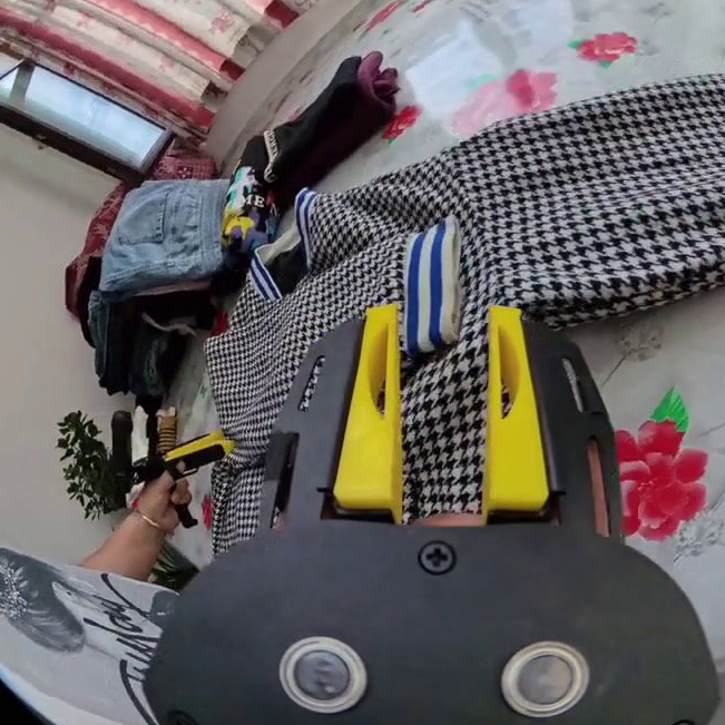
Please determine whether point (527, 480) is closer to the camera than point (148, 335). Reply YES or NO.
YES.
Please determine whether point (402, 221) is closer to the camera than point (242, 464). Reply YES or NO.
YES.
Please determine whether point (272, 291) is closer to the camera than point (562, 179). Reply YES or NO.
NO.
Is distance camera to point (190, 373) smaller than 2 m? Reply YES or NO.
YES.
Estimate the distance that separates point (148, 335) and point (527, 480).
1.276 m.
